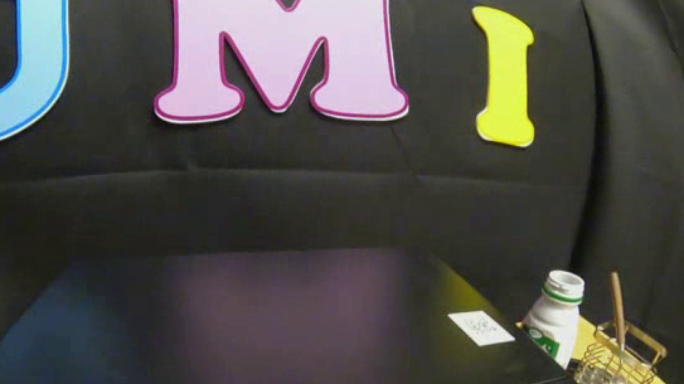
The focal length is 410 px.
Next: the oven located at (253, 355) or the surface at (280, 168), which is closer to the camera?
oven located at (253, 355)
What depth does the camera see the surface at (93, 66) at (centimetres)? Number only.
45.1
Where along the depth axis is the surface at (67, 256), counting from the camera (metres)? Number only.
0.466
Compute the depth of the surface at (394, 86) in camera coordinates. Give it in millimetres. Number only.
624
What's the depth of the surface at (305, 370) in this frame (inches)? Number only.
6.5
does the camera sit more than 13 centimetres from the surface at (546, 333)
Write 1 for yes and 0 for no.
1
